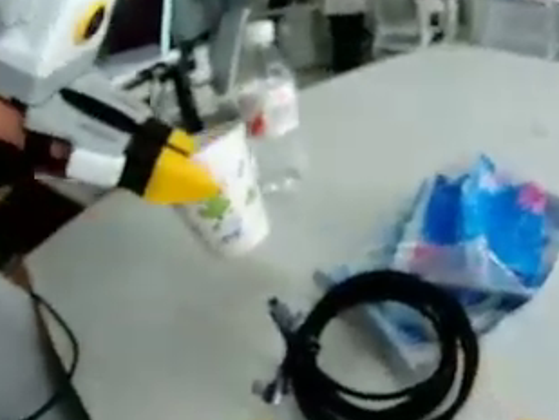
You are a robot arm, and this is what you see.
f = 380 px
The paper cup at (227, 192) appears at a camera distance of 10 inches.
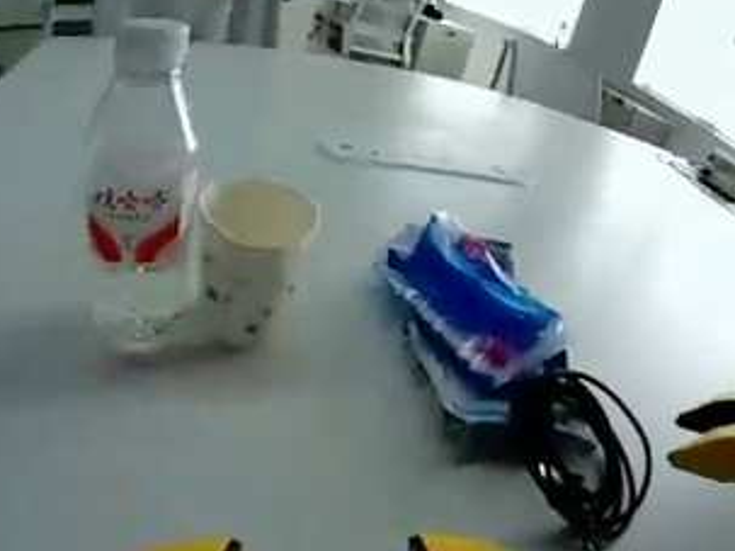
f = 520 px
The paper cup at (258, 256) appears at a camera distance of 10 inches.
